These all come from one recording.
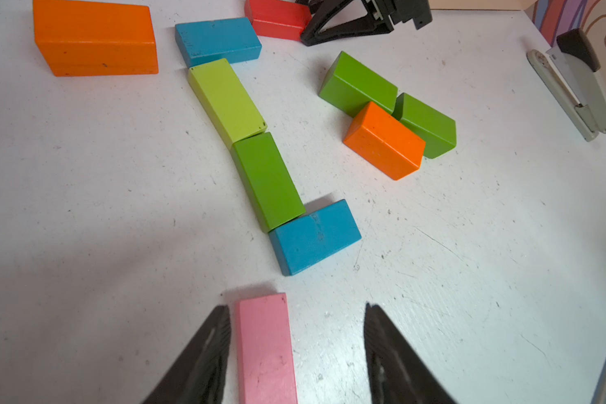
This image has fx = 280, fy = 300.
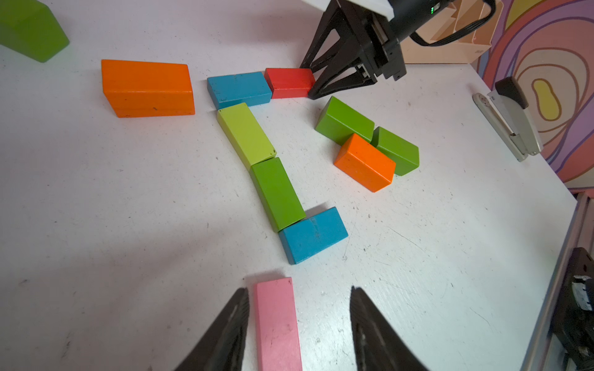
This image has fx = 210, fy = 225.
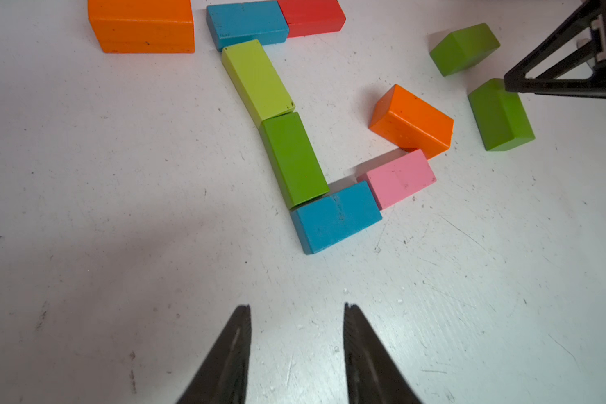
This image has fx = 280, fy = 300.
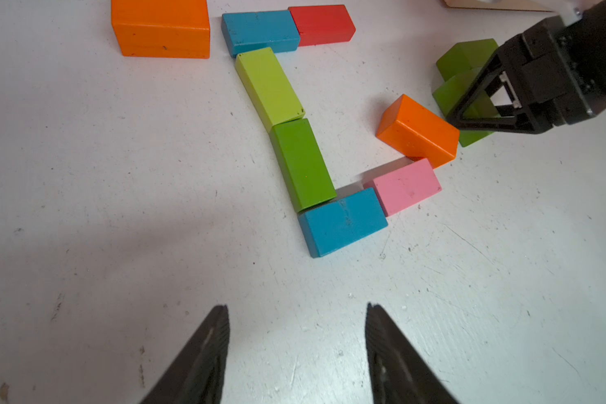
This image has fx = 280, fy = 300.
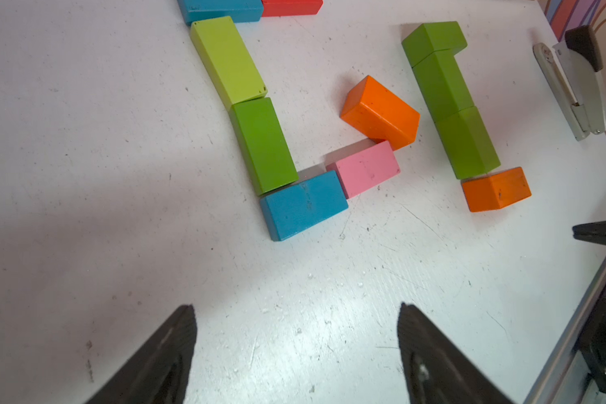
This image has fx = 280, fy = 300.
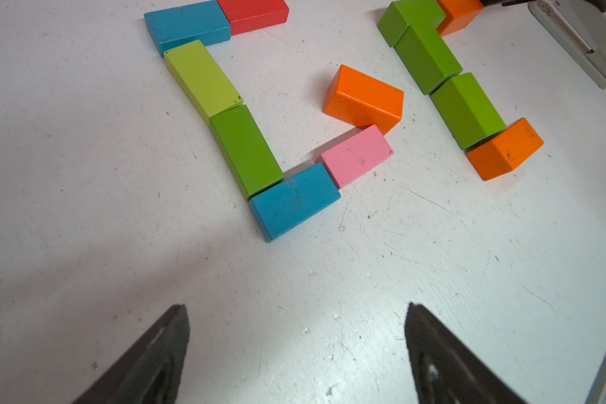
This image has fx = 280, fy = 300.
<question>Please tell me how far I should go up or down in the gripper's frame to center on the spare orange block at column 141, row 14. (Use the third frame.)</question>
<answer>8.9 centimetres up.</answer>
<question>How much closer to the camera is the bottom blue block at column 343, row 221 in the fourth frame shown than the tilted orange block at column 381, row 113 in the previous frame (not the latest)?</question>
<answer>3.3 centimetres.</answer>
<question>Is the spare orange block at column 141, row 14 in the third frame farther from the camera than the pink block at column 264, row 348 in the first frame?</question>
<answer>Yep.</answer>
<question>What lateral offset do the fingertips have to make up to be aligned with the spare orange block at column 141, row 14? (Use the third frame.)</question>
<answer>9.7 centimetres to the left.</answer>
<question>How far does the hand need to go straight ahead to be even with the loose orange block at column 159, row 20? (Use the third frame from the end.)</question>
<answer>13.9 centimetres.</answer>
